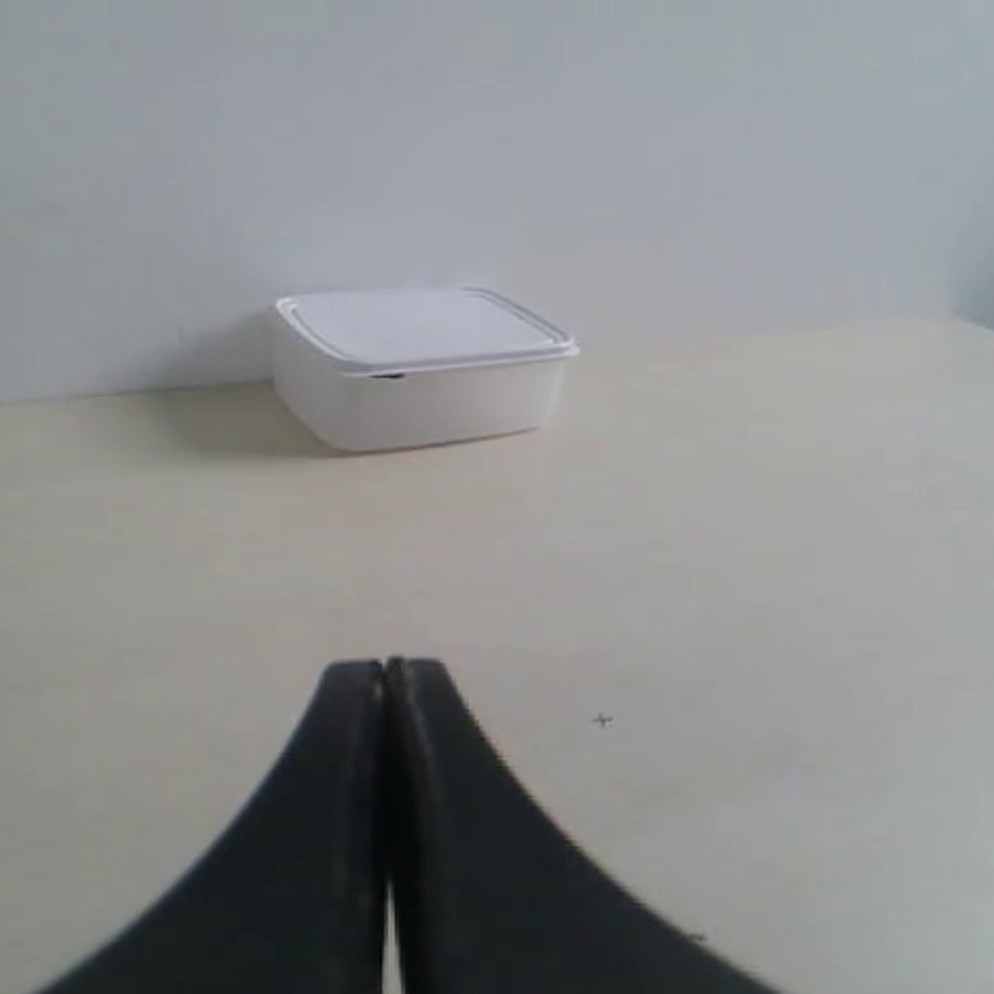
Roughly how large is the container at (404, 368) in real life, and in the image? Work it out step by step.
True size: about 19.3 cm
Edges: (276, 375), (566, 362)
Size in the image = sqrt((566 - 276)^2 + (375 - 362)^2) = 290 px
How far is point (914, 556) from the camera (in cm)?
59.9
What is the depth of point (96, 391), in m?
0.69
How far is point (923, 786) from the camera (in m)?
0.43
